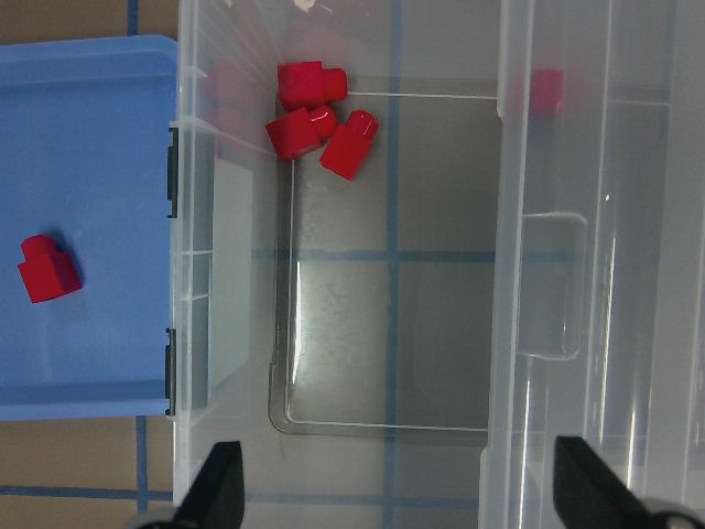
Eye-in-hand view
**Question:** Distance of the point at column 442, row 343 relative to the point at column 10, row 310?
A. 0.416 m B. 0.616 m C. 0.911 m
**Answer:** A. 0.416 m

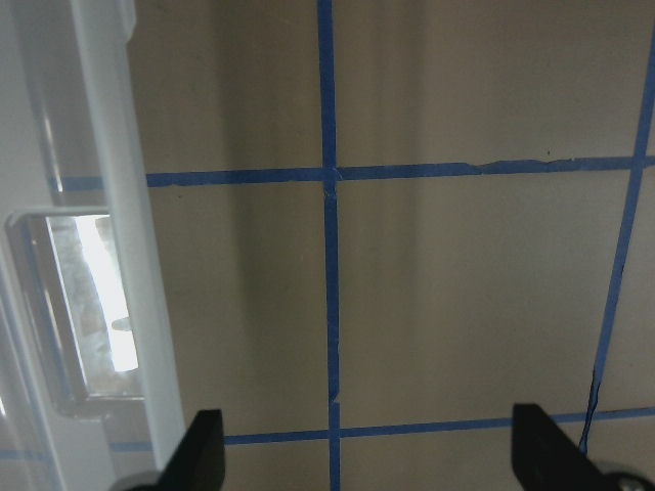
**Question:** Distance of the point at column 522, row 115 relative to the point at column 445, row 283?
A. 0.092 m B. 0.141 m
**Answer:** B. 0.141 m

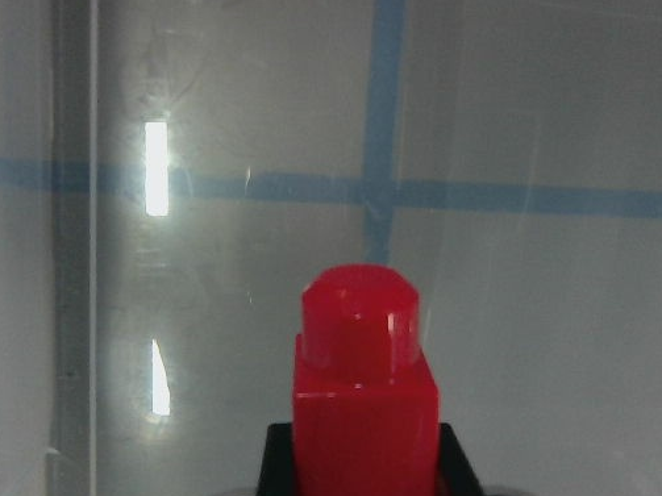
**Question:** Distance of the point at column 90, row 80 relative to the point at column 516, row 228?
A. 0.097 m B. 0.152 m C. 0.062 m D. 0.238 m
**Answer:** B. 0.152 m

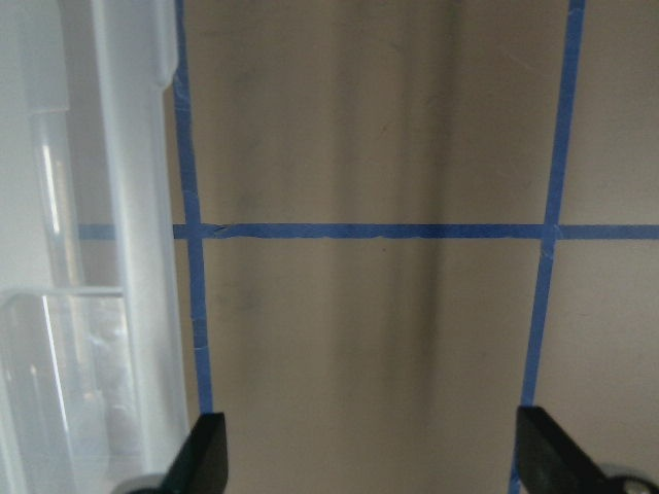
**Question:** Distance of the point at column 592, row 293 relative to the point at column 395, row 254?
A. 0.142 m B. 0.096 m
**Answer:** A. 0.142 m

